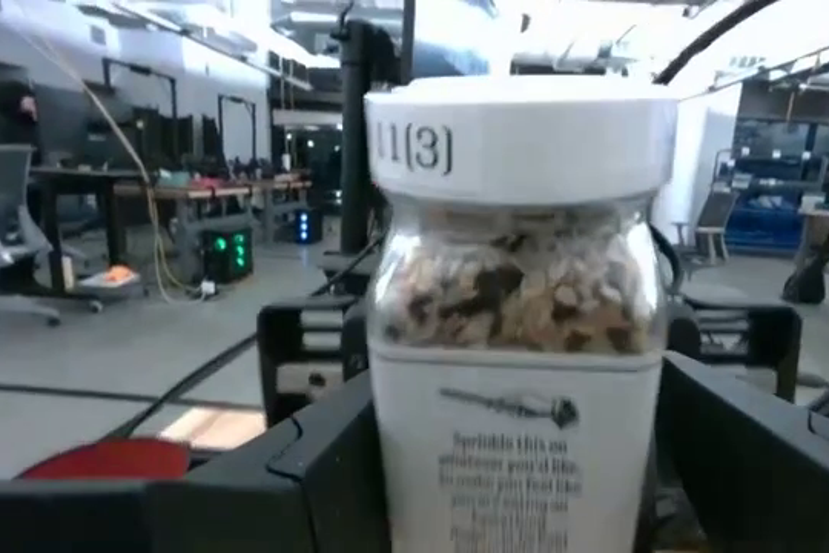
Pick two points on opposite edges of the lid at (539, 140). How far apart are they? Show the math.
Actual size ~ 4.3 cm
Opposite edges: (369, 140), (673, 140)
Apparent size = 673 - 369 = 304 px
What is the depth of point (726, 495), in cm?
7.9
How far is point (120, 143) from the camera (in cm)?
356.3
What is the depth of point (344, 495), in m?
0.071
